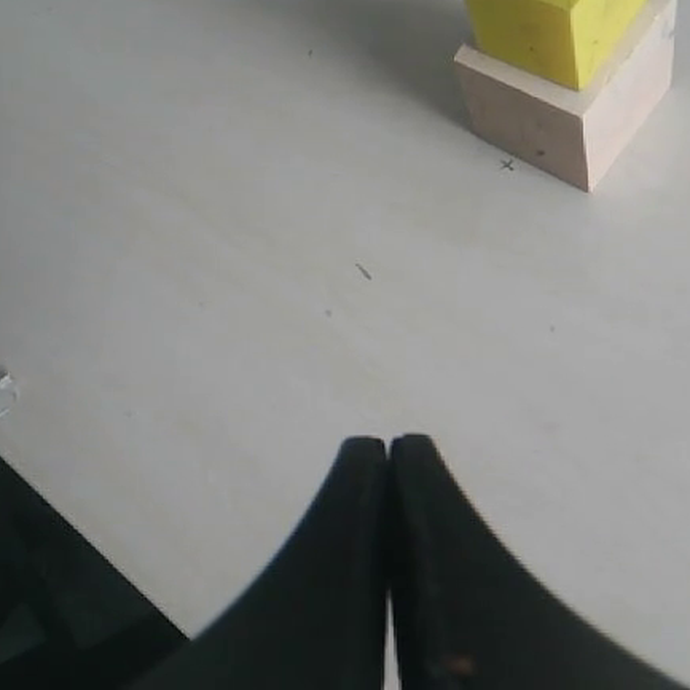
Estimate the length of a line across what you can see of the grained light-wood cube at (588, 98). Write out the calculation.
Actual span ≈ 11.1 cm
Endpoints: (478, 133), (671, 72)
Span in pixels = √((671 − 478)² + (133 − 72)²) = 202 px
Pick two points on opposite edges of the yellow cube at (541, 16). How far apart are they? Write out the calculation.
Actual span ≈ 8.2 cm
Endpoints: (473, 26), (644, 2)
Span in pixels = √((644 − 473)² + (26 − 2)²) = 173 px
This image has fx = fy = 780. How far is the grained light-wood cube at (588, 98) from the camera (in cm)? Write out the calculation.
Depth = focal length × actual span / span in pixels = 780 × 11.1 / 202 = 42.9 cm
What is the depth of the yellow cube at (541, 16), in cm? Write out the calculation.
Depth = focal length × actual span / span in pixels = 780 × 8.2 / 173 = 37.0 cm
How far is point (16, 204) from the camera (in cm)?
56.9
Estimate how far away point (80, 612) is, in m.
0.560
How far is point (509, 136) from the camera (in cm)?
45.2
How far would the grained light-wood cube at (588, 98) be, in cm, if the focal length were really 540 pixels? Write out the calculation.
Depth = focal length × actual span / span in pixels = 540 × 11.1 / 202 = 29.7 cm
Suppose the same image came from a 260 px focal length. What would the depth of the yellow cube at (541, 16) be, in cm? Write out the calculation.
Depth = focal length × actual span / span in pixels = 260 × 8.2 / 173 = 12.3 cm
